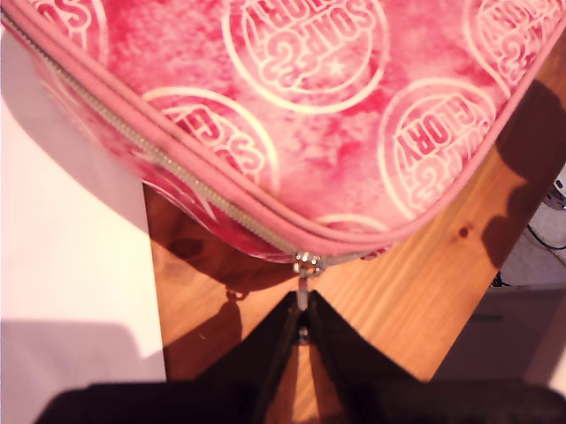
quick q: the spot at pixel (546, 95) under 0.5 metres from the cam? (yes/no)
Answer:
Yes.
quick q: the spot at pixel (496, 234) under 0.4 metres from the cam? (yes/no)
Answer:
Yes.
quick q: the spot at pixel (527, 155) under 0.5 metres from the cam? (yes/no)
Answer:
Yes.
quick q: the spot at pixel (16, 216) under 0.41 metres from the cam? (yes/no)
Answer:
Yes.
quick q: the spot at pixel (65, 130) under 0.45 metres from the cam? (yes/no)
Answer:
Yes.
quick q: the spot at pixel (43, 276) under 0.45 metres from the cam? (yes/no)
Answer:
Yes.
